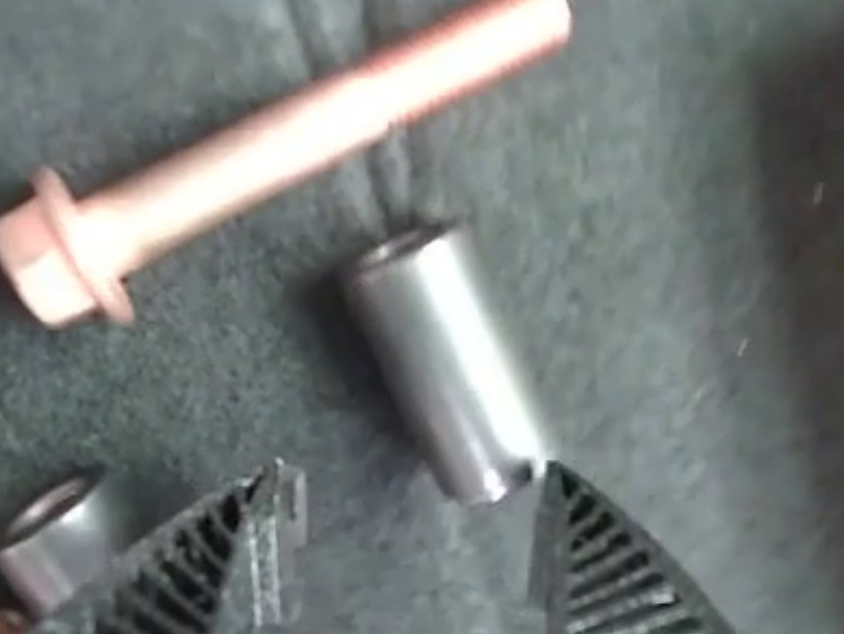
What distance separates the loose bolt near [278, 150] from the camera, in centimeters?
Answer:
That's 11.4 cm.
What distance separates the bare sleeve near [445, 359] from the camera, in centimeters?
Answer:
That's 12.2 cm.
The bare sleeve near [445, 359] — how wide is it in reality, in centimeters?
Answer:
About 1.7 cm.
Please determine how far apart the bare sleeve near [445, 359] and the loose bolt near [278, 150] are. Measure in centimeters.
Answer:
Somewhere around 3.2 cm.
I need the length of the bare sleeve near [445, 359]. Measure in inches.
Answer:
1.4 in.
